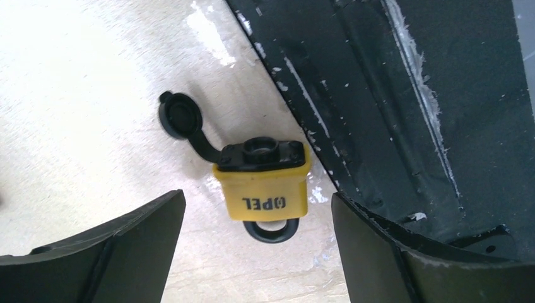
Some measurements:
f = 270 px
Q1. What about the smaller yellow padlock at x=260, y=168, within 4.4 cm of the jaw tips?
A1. yes

